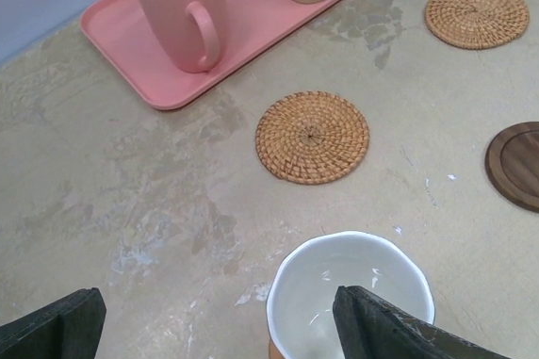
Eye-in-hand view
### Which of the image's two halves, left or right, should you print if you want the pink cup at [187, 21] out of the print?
right

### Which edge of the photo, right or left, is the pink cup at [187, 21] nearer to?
left

